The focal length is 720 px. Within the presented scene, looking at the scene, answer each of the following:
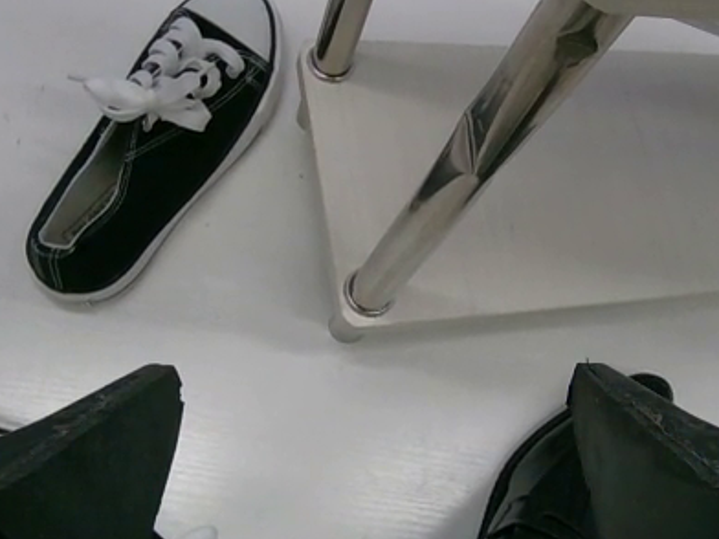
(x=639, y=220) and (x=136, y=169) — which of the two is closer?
(x=136, y=169)

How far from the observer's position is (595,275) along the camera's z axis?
1.521 ft

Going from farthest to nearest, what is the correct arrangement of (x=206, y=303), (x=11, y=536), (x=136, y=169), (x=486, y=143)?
1. (x=206, y=303)
2. (x=136, y=169)
3. (x=486, y=143)
4. (x=11, y=536)

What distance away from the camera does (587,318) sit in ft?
1.718

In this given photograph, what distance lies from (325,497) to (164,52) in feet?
0.939

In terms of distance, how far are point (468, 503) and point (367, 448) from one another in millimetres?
75

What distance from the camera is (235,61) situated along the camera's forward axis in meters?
0.475

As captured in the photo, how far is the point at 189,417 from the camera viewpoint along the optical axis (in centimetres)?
43.6

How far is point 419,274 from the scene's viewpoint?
43.5 centimetres

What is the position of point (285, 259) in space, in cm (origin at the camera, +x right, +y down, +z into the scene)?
(-4.9, -0.6, 48.6)

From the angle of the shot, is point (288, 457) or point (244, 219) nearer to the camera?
point (288, 457)

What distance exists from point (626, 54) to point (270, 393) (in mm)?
365

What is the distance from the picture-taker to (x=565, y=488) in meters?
0.405

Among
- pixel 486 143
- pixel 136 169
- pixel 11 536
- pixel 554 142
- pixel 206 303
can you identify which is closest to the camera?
pixel 11 536

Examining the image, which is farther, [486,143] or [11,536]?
[486,143]

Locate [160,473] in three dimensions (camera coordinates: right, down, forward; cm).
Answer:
(-3.8, 4.0, 14.0)

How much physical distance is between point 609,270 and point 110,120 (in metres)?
0.321

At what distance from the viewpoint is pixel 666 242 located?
48.7 cm

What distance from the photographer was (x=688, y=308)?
547 millimetres

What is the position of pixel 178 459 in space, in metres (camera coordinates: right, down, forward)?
(-0.106, 0.112, 0.426)

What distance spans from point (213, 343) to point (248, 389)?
0.119 ft

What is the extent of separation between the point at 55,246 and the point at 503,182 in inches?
10.75

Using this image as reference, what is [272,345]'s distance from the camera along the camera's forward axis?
1.520ft
